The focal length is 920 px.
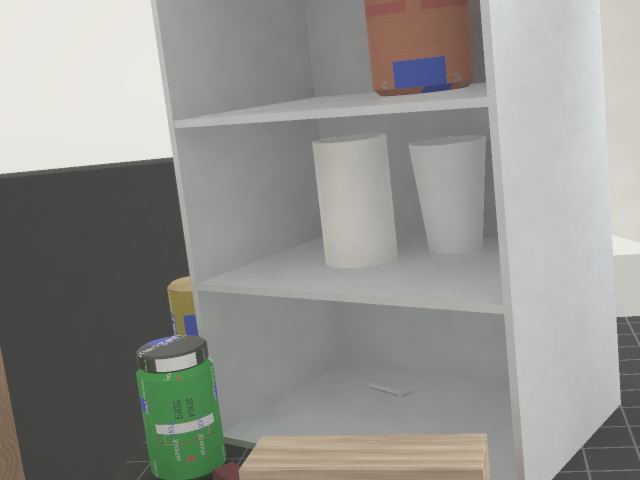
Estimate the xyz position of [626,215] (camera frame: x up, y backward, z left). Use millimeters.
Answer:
(147, -5534, -1845)

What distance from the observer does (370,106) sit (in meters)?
0.679

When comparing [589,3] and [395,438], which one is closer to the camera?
[395,438]

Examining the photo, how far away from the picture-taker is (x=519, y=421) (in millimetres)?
663

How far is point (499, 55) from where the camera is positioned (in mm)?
621

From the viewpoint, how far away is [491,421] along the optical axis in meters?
0.817

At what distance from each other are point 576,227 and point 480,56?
0.651 ft

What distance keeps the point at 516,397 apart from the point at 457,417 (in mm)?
182

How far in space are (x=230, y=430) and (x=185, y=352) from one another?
13.8 cm

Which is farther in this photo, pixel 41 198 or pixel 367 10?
pixel 41 198

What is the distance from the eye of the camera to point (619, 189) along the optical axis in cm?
556.8

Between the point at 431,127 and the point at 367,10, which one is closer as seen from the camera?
the point at 367,10

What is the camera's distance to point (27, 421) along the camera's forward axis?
272.9 cm

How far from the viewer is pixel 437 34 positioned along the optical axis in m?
0.763

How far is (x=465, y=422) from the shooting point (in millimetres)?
821

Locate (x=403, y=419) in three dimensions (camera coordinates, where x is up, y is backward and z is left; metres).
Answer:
(-0.165, -0.844, -0.077)

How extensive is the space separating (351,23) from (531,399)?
0.430 metres
